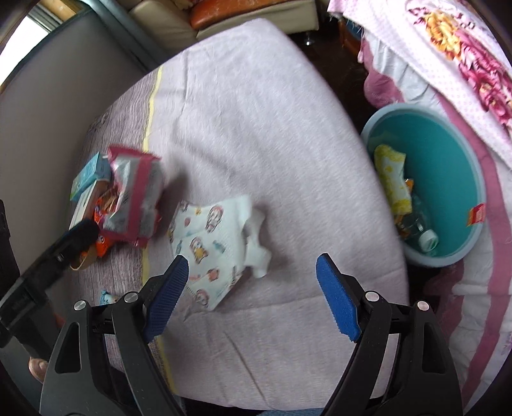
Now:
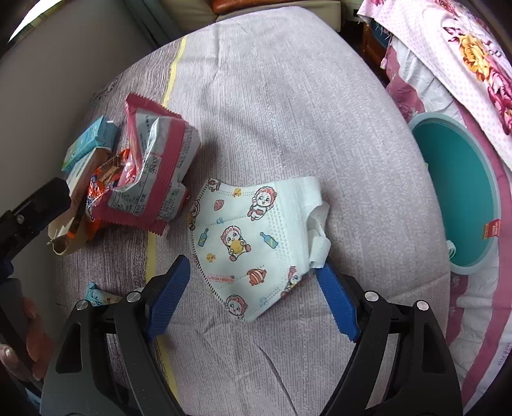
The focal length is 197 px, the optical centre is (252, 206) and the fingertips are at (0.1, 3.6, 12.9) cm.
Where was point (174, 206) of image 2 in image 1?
[149, 226]
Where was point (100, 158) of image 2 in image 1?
[101, 189]
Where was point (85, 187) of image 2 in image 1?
[91, 214]
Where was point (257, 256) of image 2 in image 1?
[212, 259]
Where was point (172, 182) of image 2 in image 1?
[144, 208]
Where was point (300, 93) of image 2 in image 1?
[249, 117]
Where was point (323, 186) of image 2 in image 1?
[261, 200]
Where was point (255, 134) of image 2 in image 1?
[211, 161]
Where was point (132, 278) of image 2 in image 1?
[133, 283]
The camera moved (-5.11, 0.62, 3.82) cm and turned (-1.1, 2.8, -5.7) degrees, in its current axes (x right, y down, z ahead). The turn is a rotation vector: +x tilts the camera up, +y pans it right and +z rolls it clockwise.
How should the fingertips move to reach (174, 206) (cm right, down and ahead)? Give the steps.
In image 1: (149, 226)
Lens distortion: too large to triangulate
Estimated depth: about 15.7 cm
Right of the camera: about -6.6 cm
Down from the camera: about 0.0 cm
From the fingertips = (right, down, depth) - fingertips = (-6.6, 0.0, 15.7) - (0.1, 3.6, 12.9) = (-6.7, -3.6, 2.8) cm
If I closed now, would that point be between the fingertips? no
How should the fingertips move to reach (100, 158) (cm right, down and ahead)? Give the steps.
In image 1: (101, 189)
Lens distortion: too large to triangulate
Estimated depth: about 21.0 cm
Right of the camera: about -21.3 cm
Down from the camera: about -6.8 cm
From the fingertips = (right, down, depth) - fingertips = (-21.3, -6.8, 21.0) - (0.1, 3.6, 12.9) = (-21.4, -10.4, 8.1) cm
If I closed now, would that point be between the fingertips? no
